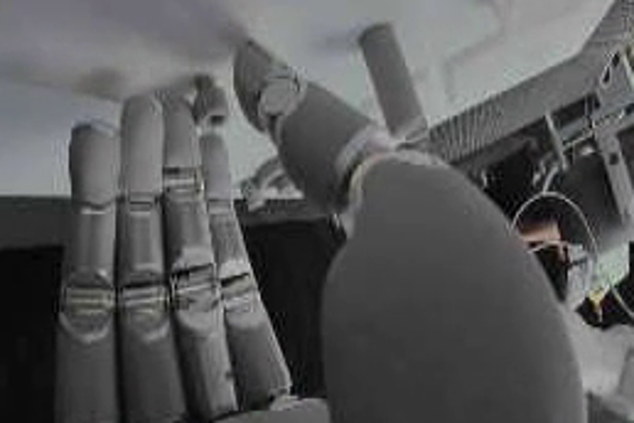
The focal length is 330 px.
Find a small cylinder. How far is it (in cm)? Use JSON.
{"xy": [384, 77], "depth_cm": 12.4}
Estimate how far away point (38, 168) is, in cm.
14.0
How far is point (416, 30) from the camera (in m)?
0.155
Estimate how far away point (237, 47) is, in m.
0.115
